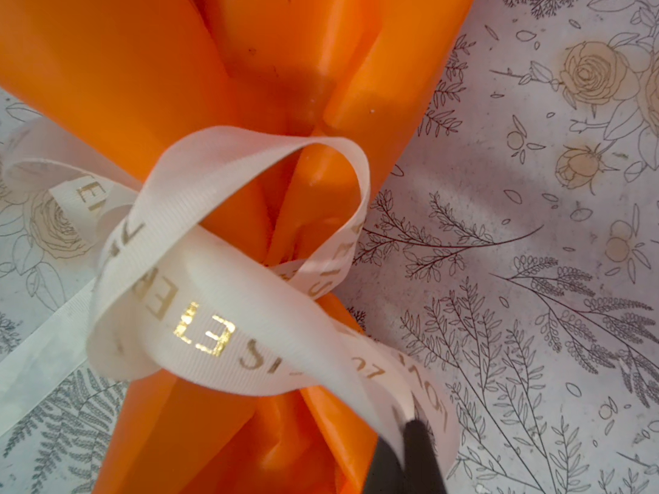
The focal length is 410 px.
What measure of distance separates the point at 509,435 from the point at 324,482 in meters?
0.08

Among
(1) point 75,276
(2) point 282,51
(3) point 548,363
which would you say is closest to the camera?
(2) point 282,51

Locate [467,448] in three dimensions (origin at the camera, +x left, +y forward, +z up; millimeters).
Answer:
(-63, 183, -85)

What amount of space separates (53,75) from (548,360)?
7.50 inches

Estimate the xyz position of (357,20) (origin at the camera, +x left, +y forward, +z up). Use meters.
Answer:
(-0.009, 0.125, 0.067)

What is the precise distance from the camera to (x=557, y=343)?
170 millimetres

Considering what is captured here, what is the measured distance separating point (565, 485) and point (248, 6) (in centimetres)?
21.8

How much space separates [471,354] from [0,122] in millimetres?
246

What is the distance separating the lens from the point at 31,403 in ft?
0.76

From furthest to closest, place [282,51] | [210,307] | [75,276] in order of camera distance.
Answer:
[75,276], [282,51], [210,307]

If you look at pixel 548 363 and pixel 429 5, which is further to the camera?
pixel 548 363

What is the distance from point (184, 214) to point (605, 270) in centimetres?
16.8

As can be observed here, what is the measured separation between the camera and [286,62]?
13.6 cm

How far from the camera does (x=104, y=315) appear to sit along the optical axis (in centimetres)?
9.7

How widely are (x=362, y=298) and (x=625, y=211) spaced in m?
0.12

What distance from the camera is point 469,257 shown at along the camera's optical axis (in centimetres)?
17.7

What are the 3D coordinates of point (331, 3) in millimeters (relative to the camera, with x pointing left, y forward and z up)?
(-1, 129, 74)

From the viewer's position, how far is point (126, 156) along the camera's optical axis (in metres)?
0.11

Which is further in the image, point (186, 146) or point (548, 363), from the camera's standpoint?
point (548, 363)

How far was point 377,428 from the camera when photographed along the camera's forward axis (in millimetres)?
83

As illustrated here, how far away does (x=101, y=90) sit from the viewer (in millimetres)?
98

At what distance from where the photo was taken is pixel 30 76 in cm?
9.4
